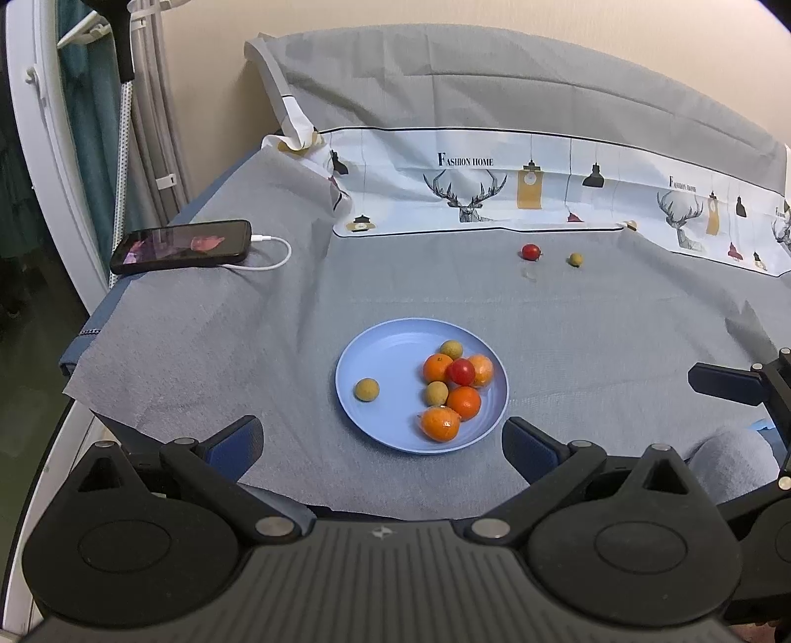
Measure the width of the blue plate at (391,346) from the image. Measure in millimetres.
197mm.

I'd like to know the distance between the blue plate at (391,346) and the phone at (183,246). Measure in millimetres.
275mm.

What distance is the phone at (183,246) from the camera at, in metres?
0.342m.

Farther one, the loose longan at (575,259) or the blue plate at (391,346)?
The loose longan.

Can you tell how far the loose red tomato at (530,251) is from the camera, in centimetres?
62.5cm.

